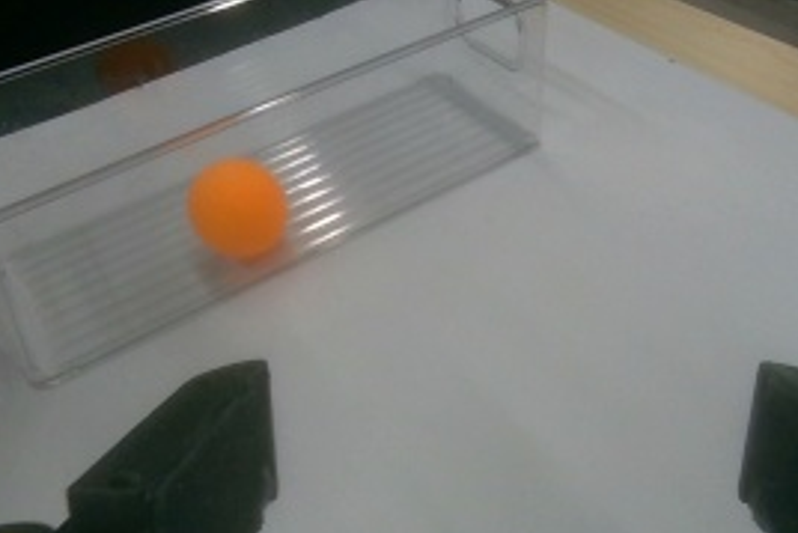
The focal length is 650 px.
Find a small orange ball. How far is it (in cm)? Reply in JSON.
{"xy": [236, 203], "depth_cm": 24.9}
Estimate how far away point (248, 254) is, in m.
0.272
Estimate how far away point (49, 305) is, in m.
0.275
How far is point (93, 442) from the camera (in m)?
0.233
